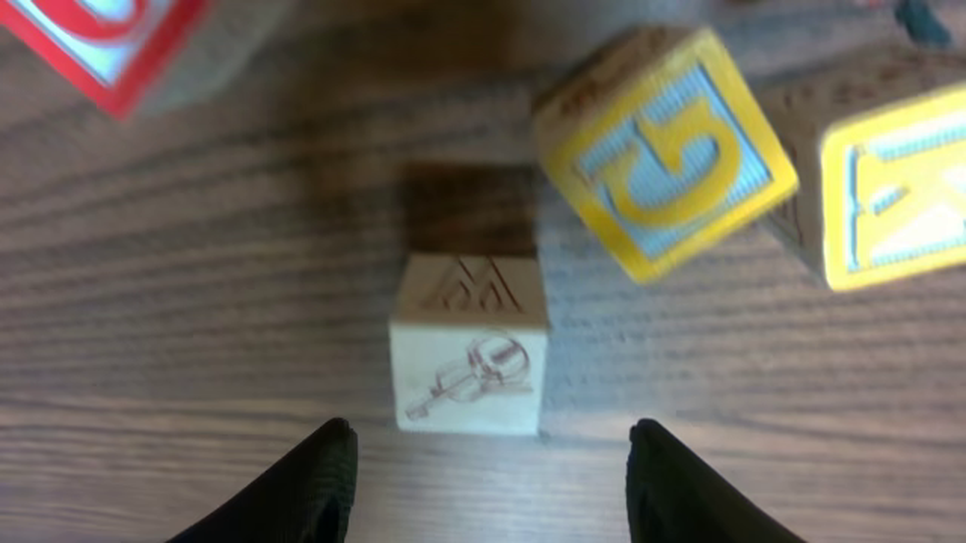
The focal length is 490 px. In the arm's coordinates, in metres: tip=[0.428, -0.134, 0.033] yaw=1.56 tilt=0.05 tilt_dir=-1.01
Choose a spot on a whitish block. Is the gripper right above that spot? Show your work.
Whitish block: at (468, 326)
Where the gripper would land: (481, 417)
Error right in the picture ≈ -0.002 m
Error up in the picture ≈ 0.023 m
Picture right, in the arm's axes = (cos(yaw), sin(yaw)) = (cos(1.56), sin(1.56)) = (0.011, 1.000)
Picture up, in the arm's axes = (-sin(yaw), cos(yaw)) = (-1.000, 0.011)
Move = error right · picture right + error up · picture up = -0.002 · (0.011, 1.000) + 0.023 · (-1.000, 0.011) = (-0.023, -0.002) m
Target = tip + move = (0.428, -0.134) + (-0.023, -0.002) = (0.405, -0.136) m
Length of the move = √((-0.023)² + (-0.002)²) = 0.023 m
Lined up (within 0.02 m)? 0.023 ≥ 0.02, so no
